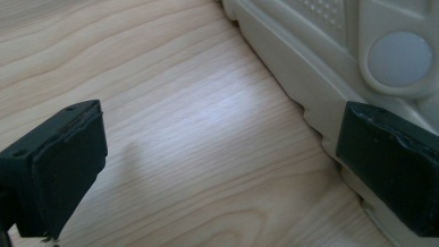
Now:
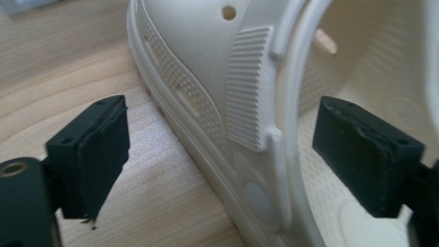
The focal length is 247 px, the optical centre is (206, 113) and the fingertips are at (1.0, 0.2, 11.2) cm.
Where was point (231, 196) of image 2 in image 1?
[338, 92]
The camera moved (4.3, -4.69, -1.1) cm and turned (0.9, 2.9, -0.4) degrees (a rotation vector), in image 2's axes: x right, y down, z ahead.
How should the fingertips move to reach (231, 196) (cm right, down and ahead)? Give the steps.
Match in image 1: (338, 92)
Lens distortion: small
With the camera's turn undone = (338, 92) rotated by (-0.9, -2.9, 0.4) degrees = (322, 97)
Parallax in y = 97 - 196 = -99 px
Pixels from centre = 97 - 113 = -16 px
Depth = (focal length * move down - pixels from centre * move ahead) / parallax = (247 * (-4.69) - (-16) * (-1.1)) / (-99) = (-1158.43 - 17.6) / (-99) = -1176.03 / (-99) = 11.9 cm
Right of the camera = (x - centre x) * depth / focal length = (231 - 206) * 11.9 / 247 = 1.2 cm
Down from the camera = (y - centre y) * depth / focal length = (196 - 113) * 11.9 / 247 = 4.0 cm
From the fingertips = (right, down, depth) - fingertips = (1.2, 4.0, 11.9) - (1.0, 0.2, 11.2) = (0.2, 3.8, 0.7) cm
If I closed now, would that point be between the fingertips? no
